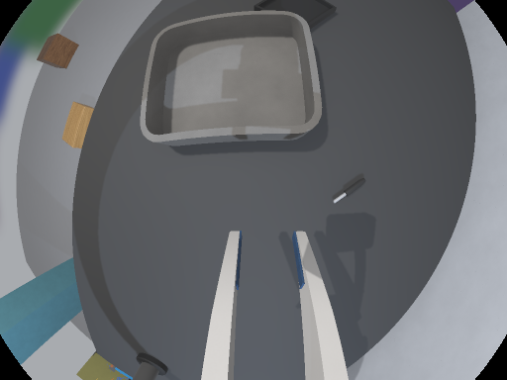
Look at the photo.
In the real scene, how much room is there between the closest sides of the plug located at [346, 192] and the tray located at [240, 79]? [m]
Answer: 0.079
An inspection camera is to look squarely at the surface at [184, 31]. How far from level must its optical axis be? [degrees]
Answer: 0
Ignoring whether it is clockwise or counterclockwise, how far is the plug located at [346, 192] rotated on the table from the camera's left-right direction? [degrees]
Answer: 33
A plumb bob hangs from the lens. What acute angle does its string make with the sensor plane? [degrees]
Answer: 82
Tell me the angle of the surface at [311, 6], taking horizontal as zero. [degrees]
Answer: 0
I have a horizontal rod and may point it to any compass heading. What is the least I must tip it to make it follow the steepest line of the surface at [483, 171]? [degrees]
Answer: 90
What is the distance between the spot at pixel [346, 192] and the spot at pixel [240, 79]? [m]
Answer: 0.179
